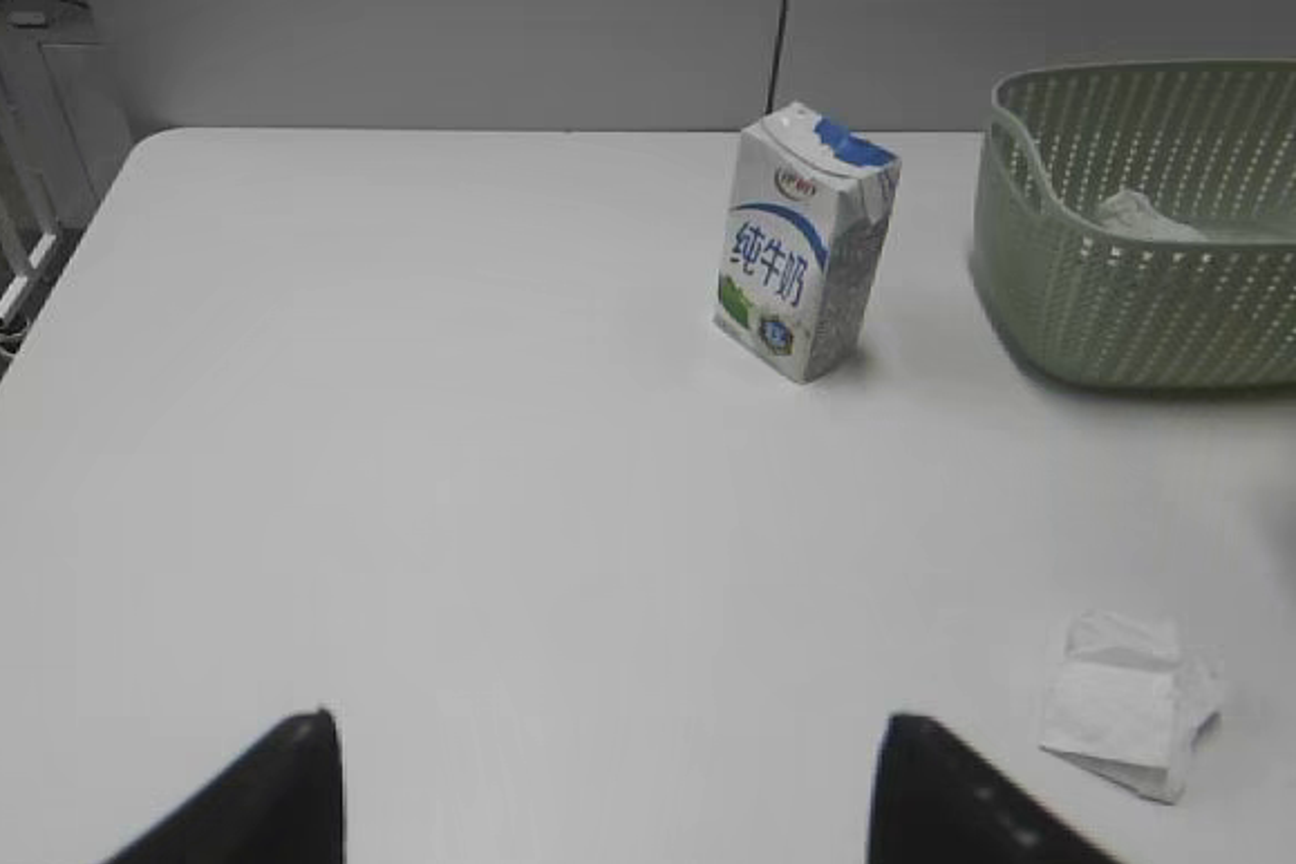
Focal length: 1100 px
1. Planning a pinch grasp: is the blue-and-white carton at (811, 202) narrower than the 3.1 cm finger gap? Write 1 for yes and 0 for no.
0
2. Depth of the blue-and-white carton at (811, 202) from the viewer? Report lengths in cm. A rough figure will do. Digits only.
46
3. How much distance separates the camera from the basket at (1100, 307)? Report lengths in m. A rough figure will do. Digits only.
0.47
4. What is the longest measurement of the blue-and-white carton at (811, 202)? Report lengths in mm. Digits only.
112
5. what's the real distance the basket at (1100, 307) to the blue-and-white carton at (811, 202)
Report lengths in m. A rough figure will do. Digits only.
0.13
